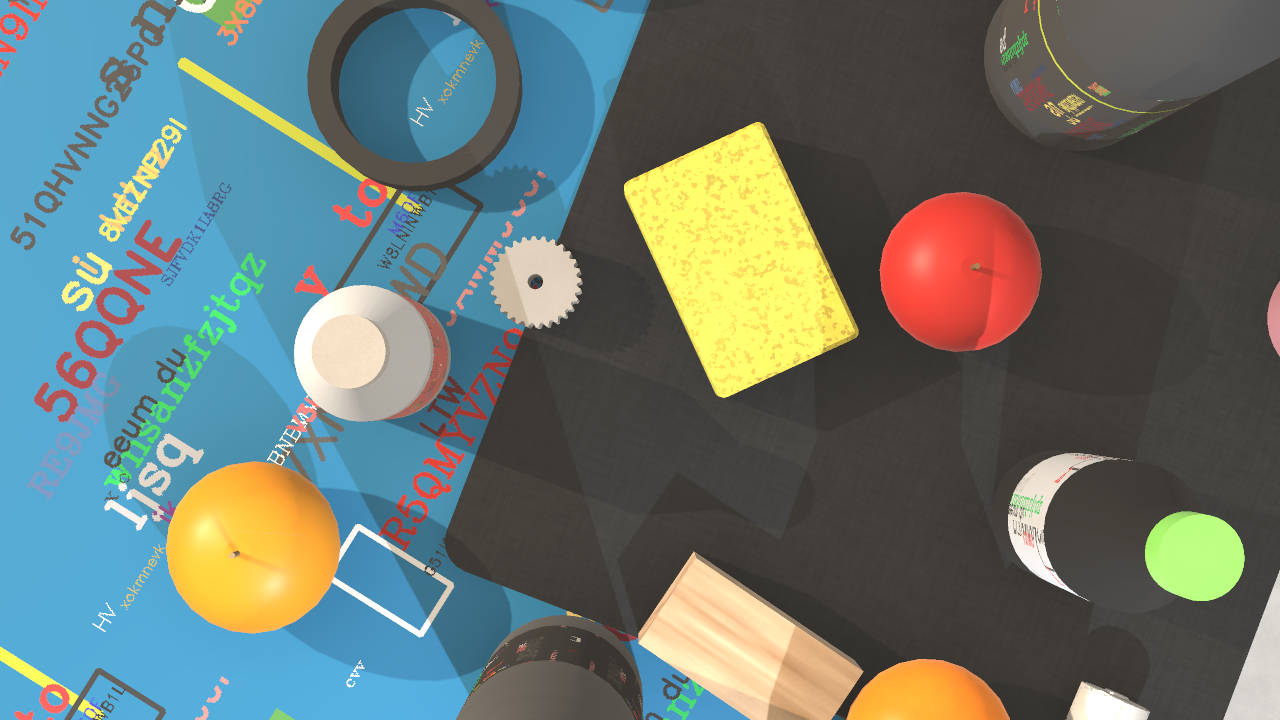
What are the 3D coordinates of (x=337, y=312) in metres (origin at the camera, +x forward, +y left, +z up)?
(0.790, 0.126, 0.020)

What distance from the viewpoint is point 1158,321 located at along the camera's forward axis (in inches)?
35.08

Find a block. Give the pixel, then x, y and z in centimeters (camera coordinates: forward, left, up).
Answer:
(746, 648), at (85.3, -4.8, -12.9)

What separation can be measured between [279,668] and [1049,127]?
1.422 ft

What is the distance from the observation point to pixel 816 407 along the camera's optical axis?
2.921 ft

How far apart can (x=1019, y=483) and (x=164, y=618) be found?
400 millimetres

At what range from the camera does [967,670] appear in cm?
85.1

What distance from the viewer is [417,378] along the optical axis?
0.802 m

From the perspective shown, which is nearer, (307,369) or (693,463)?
(307,369)

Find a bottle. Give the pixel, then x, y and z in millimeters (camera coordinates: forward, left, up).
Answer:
(371, 354), at (768, 108, 2)

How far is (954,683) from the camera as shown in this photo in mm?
833

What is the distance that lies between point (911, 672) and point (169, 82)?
0.438 metres

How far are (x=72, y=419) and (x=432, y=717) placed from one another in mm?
219

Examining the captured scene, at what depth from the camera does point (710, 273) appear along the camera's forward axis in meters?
0.857

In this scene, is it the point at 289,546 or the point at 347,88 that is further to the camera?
the point at 347,88

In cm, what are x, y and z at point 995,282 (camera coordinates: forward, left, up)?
(82.6, -15.4, 3.4)

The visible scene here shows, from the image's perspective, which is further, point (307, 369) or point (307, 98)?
point (307, 98)

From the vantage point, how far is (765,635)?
853 millimetres

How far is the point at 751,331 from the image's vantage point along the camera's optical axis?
85.7cm
